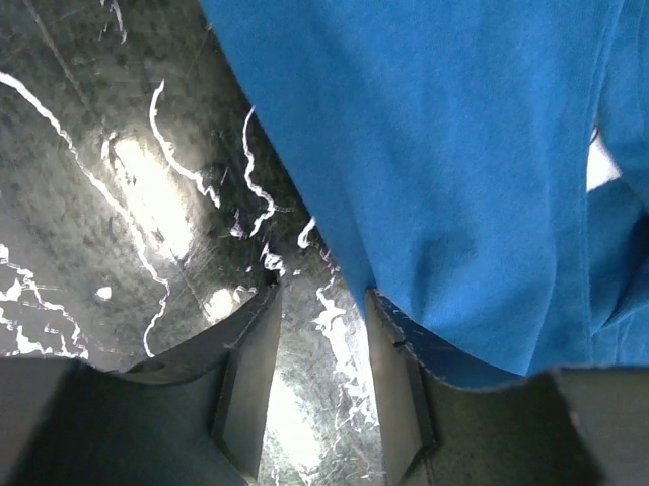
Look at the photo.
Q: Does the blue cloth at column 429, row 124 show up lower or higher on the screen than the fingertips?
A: Higher.
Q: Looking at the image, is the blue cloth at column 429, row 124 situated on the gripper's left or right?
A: Right.
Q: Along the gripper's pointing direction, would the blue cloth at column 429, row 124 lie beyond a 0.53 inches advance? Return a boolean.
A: True
